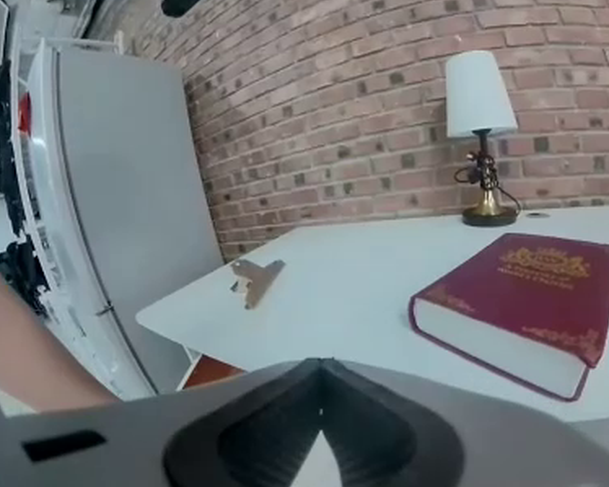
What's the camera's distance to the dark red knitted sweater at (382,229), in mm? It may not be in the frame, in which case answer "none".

none

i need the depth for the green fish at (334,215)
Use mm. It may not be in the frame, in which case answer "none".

none

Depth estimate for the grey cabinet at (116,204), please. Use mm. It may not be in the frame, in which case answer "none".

672 mm

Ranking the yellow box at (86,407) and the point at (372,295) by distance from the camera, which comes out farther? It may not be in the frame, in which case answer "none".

none

